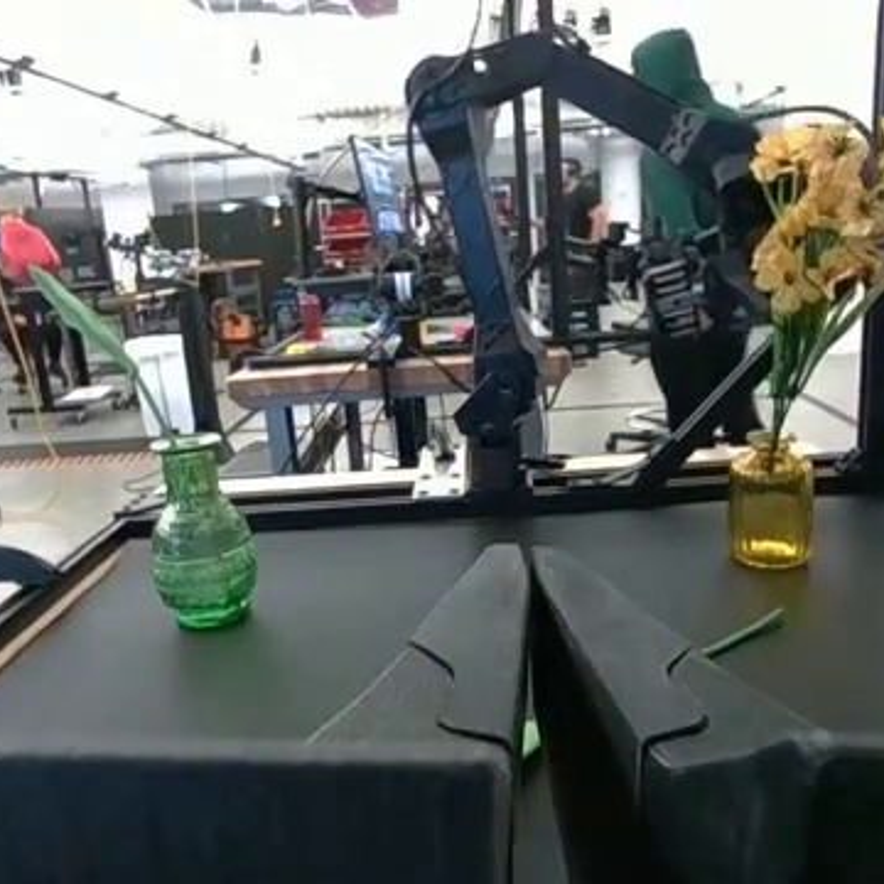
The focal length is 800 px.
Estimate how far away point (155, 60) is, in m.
4.516
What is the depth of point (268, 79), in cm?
458.0
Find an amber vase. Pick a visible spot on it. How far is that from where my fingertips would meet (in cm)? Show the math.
Where the fingertips would meet: at (533, 588), depth ≈ 11.0 cm
Amber vase: at (767, 502), depth ≈ 59.0 cm
Forward = object depth - fingertip depth = 59.0 - 11.0 = 48.0 cm
Right of the fingertips ≈ 21.9 cm
Down from the fingertips ≈ 2.0 cm
Straight-line distance = √(forward² + right² + down²) = √(48.0² + 21.9² + 2.0²) = 52.8 cm
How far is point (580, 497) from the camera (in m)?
0.769
